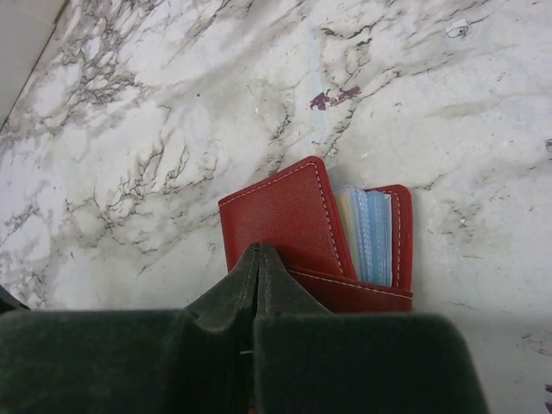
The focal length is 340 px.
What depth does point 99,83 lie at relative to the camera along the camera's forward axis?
0.26 metres

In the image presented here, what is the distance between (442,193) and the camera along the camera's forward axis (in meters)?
0.12

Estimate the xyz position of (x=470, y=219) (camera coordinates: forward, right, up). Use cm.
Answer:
(11.0, 6.3, -0.3)

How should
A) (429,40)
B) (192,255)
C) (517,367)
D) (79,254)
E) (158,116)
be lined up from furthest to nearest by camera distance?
(79,254), (158,116), (192,255), (429,40), (517,367)

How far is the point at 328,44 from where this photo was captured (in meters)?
0.15

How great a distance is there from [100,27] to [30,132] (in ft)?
0.43

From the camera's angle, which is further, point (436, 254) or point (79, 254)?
point (79, 254)

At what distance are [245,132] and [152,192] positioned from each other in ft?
0.25

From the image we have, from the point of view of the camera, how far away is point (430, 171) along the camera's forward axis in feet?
0.39

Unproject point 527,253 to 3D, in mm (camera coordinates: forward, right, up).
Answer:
(101, 75, -13)

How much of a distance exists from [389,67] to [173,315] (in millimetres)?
128

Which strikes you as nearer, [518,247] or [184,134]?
[518,247]

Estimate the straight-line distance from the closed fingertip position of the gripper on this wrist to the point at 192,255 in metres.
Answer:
0.05

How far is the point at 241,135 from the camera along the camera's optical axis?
17.0 centimetres

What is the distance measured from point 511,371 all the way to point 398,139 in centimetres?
8.3

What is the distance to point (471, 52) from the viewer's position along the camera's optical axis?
4.53 inches

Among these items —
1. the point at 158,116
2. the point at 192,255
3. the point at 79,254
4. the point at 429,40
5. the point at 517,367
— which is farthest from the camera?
the point at 79,254

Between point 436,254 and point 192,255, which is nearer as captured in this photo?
point 436,254

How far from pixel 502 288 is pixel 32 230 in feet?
1.14

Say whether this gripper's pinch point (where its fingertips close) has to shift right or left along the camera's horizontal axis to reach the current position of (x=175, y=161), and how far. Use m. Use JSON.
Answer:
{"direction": "left", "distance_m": 0.054}

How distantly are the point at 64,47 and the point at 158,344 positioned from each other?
36.0 centimetres

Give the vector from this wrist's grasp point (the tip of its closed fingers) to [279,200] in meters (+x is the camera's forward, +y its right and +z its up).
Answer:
(-0.010, 0.006, 0.023)

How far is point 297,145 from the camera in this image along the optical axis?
151 mm

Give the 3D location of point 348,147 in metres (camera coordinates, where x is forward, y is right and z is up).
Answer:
(0.137, 0.028, 0.025)

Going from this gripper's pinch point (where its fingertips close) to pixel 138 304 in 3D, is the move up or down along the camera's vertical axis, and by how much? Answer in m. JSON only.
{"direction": "down", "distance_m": 0.038}

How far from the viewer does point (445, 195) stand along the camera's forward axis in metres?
0.12

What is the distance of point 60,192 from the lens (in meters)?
0.27
